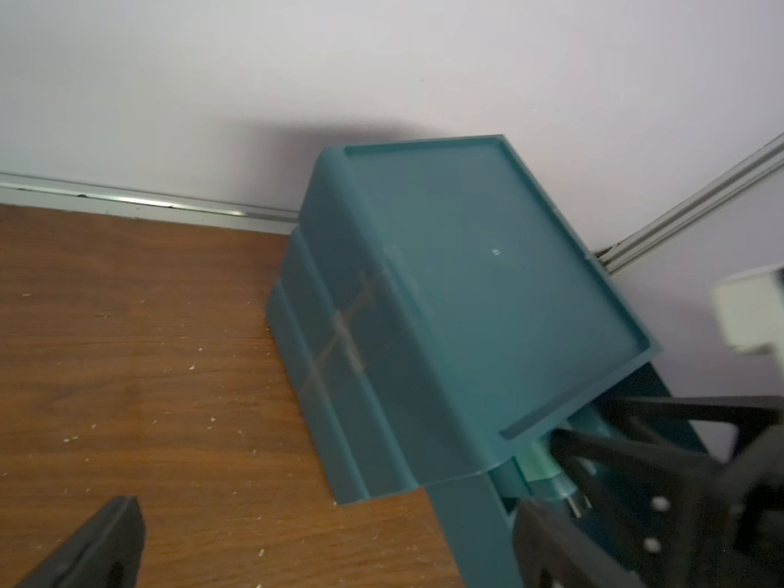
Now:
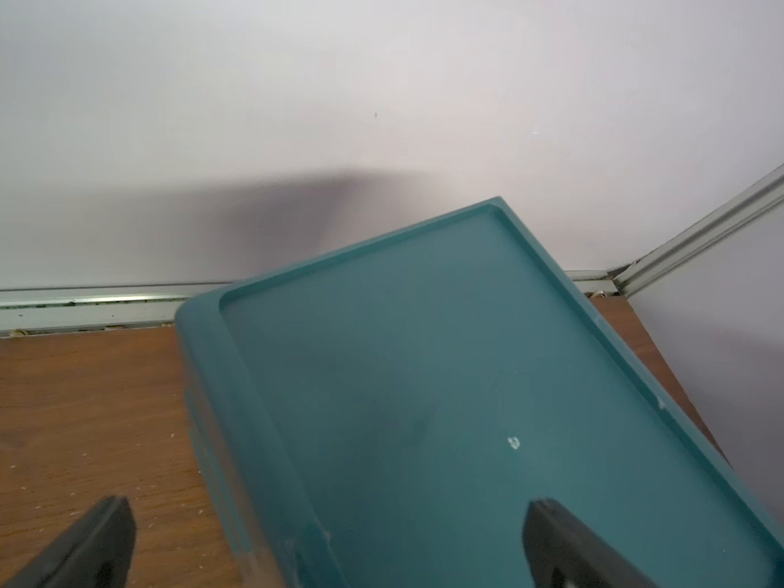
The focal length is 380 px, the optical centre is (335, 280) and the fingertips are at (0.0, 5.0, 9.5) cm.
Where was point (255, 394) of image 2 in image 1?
[363, 193]
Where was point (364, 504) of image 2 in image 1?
[413, 253]
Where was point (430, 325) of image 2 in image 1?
[453, 192]
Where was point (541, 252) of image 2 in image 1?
[526, 170]
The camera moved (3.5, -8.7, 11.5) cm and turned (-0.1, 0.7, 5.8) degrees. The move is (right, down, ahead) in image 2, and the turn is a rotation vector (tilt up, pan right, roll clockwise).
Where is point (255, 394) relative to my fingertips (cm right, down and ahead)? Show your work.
Match in image 1: (363, 193)
Lens distortion: small, but non-square pixels can throw off triangulation
Depth: about 12.2 cm
Right of the camera: about -2.6 cm
Down from the camera: about 3.4 cm
Offset = (right, down, depth) - fingertips = (-2.6, 3.4, 12.2) - (0.0, 5.0, 9.5) = (-2.6, -1.6, 2.7) cm
Between the fingers? no
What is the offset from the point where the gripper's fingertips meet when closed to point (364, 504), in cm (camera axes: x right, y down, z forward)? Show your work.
Match in image 1: (413, 253)
Lens distortion: small
Corrected for the turn = (413, 253) rotated by (0.1, -0.7, -5.8) degrees = (405, 245)
Shift in y = 245 - 504 = -259 px
Pixels from centre = 245 - 280 = -35 px
Depth = (focal length * move down - pixels from centre * move ahead) / shift = (380 * (-8.7) - (-35) * 11.5) / (-259) = (-3306 - (-402.5)) / (-259) = -2903.5 / (-259) = 11.2 cm
Right of the camera: about 0.8 cm
Down from the camera: about 6.2 cm
Offset = (right, down, depth) - fingertips = (0.8, 6.2, 11.2) - (0.0, 5.0, 9.5) = (0.8, 1.2, 1.7) cm
Between the fingers? maybe
